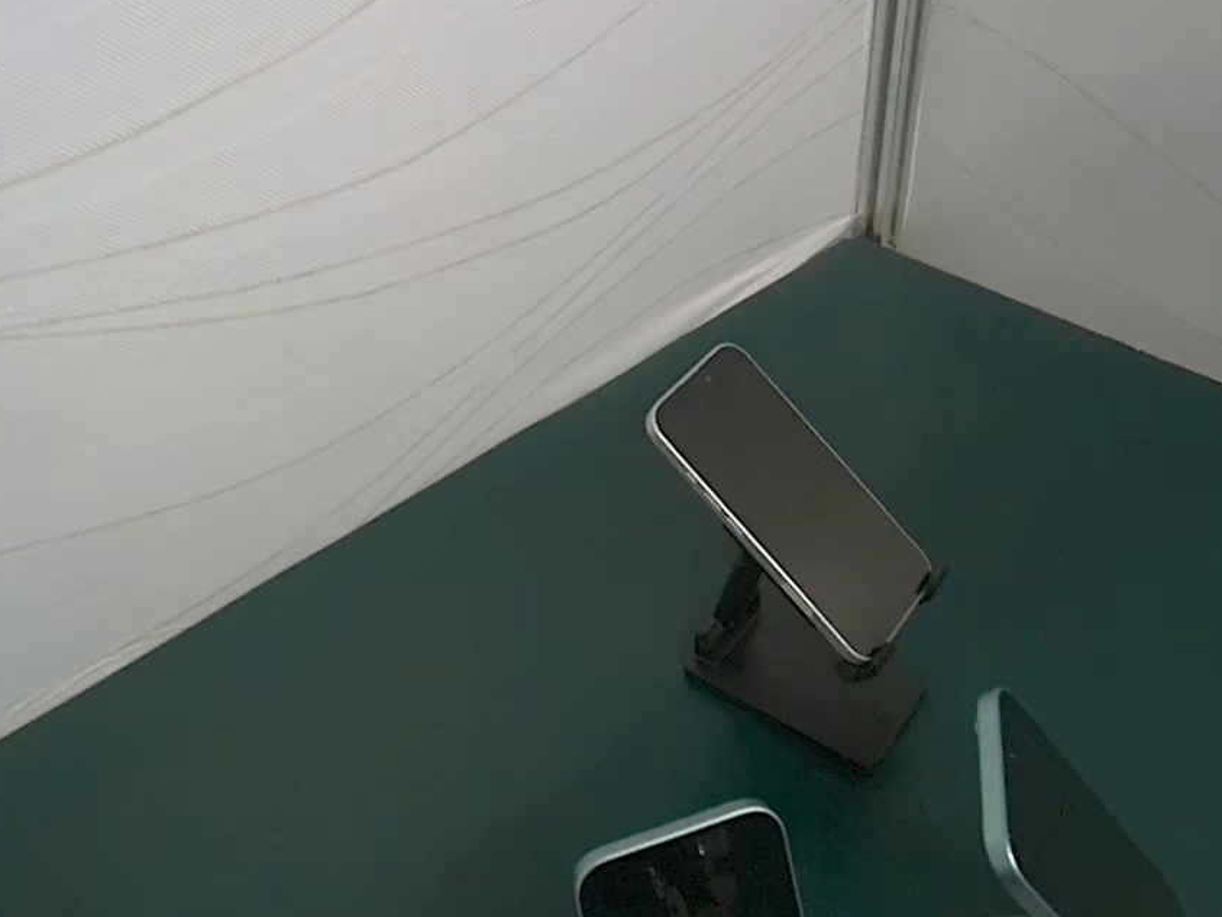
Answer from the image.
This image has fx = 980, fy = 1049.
Question: What length does the silver phone at (729, 428) have in centimeters? Roughly is fine.
Answer: It's 15cm long.

Question: whats closer to the camera the black stand at (757, 658) or the silver phone at (729, 428)
Answer: Closer: the silver phone

Question: Say the depth of the propped phone at (691, 898). (in centimeters) Roughly is fine.
Answer: It's roughly 31cm from the lens.

